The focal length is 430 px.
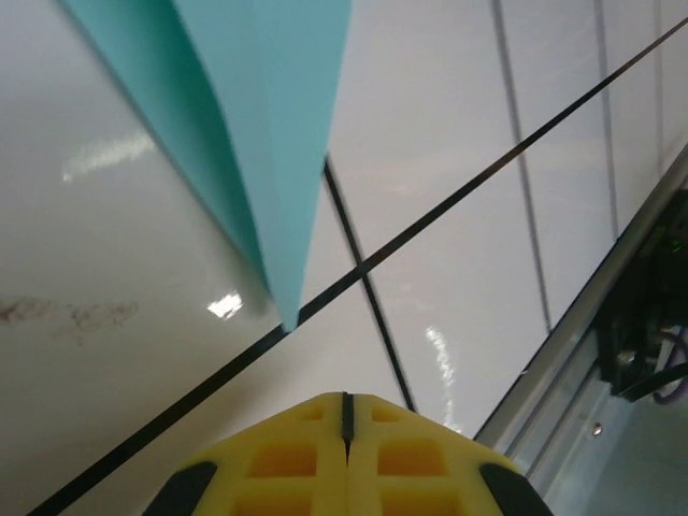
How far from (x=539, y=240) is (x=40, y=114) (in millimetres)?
192

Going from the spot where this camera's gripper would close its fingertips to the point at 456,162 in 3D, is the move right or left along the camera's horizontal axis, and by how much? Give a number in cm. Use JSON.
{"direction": "right", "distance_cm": 3.9}

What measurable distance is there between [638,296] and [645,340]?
0.029 metres

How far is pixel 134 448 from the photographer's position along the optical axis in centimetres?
8.9

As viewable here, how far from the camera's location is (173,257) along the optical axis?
9.0 centimetres

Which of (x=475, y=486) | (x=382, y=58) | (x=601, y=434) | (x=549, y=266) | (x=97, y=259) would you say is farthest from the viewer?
(x=601, y=434)

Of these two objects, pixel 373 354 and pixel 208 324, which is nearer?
pixel 208 324

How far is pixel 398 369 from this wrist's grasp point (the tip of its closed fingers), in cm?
5.1

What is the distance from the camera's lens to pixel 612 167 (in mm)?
252

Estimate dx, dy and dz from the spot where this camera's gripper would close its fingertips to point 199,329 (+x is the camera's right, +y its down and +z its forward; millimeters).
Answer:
(-33, -19, 2)

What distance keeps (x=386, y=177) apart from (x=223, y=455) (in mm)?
89

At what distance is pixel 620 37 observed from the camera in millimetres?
240

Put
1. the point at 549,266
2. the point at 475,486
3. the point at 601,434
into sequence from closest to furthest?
1. the point at 475,486
2. the point at 549,266
3. the point at 601,434

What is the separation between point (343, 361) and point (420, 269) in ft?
0.138

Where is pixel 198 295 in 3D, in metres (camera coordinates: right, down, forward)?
(-0.032, 0.008, 0.094)

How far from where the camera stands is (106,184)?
0.080 m

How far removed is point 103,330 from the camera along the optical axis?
0.082m

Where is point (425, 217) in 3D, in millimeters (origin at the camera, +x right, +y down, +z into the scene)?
(28, -14, 142)

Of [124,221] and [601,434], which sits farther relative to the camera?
[601,434]

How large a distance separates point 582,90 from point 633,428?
0.265 metres

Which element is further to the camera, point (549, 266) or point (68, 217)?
point (549, 266)

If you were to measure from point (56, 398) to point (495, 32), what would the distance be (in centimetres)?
17.6

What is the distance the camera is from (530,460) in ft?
0.710

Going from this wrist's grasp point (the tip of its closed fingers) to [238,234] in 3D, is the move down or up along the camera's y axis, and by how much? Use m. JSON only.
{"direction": "up", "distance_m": 0.040}

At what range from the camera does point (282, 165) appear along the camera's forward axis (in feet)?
0.339

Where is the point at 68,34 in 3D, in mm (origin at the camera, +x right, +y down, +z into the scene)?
(-48, -40, 74)

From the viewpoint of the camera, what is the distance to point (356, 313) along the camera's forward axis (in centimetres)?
12.6
